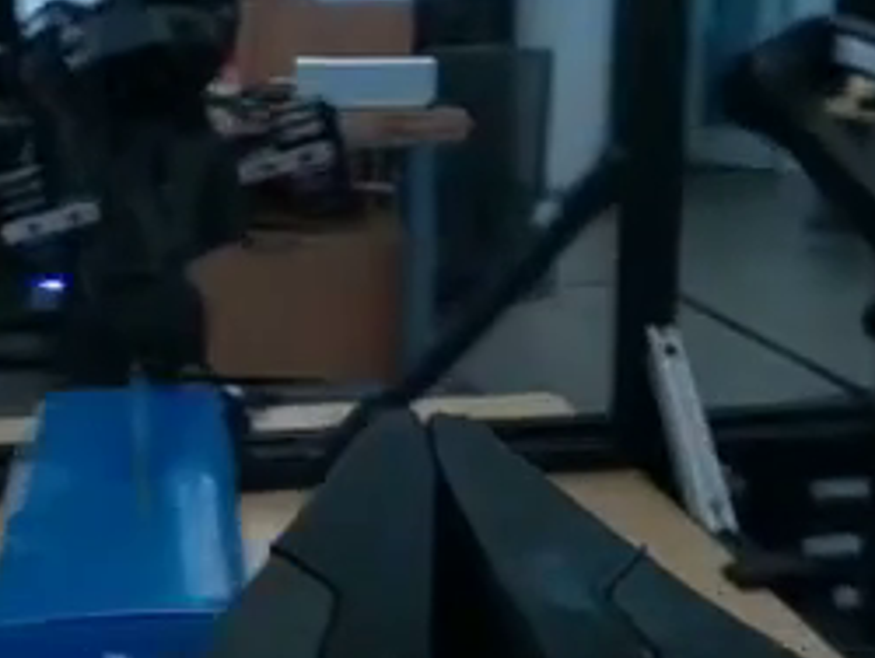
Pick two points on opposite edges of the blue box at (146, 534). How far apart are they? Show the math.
True size ≈ 6.1 cm
Edge pixels: (4, 541), (234, 531)
Apparent size = √((234 − 4)² + (541 − 531)²) = 230 px
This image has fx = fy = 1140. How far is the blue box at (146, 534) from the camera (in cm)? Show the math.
Distance = focal length × true size / apparent size = 1140 × 6.1 / 230 = 30.2 cm
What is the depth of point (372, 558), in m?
0.075
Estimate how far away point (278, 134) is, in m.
0.582
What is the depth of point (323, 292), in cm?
254.6
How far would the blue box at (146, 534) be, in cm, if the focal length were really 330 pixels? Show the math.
Distance = focal length × true size / apparent size = 330 × 6.1 / 230 = 8.8 cm
